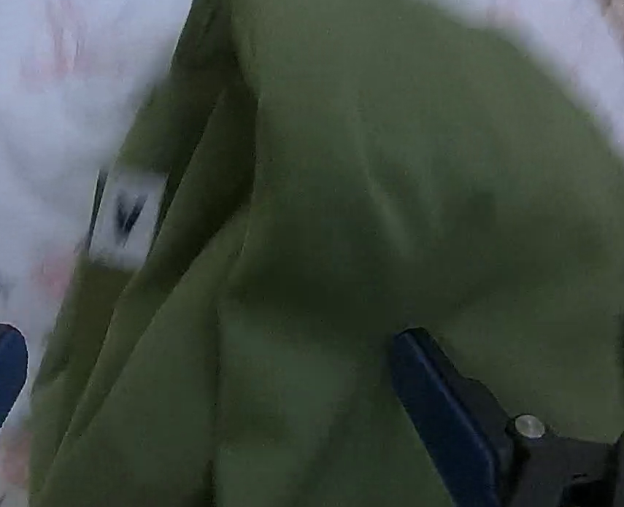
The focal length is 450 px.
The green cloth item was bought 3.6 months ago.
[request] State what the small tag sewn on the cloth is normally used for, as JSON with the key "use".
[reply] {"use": "showing a garment's brand or size"}
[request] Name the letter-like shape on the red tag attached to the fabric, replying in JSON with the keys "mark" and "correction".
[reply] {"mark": "a dark V-like shape", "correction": "the tag is white, not red"}
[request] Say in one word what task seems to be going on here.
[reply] Folding
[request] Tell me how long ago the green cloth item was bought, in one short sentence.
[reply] The green cloth item was bought 3.6 months ago.
[request] Which is at a greater distance from the camera, the spot at pixel (351, 262) or the white label at pixel (126, 220)?
[reply] the white label
[request] Where along the depth axis is point (271, 245), counting from the camera (mm)?
[reply] 94 millimetres
